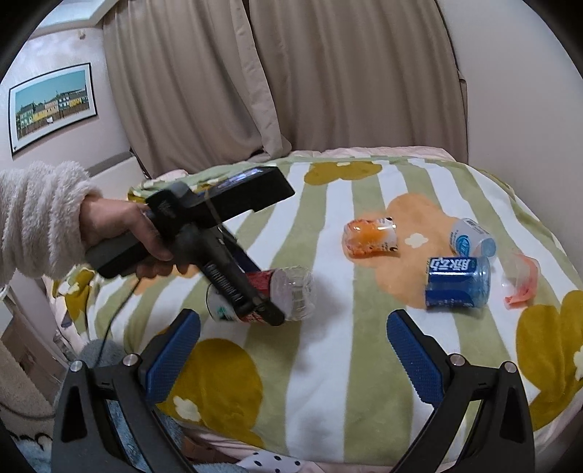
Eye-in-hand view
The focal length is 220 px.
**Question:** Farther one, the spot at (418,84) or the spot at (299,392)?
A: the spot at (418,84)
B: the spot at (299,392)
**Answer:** A: the spot at (418,84)

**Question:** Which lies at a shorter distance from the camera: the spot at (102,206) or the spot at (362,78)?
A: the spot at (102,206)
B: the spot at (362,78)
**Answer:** A: the spot at (102,206)

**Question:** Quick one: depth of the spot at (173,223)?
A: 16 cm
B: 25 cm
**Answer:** A: 16 cm

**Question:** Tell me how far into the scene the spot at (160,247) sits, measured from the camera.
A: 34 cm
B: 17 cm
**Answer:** B: 17 cm

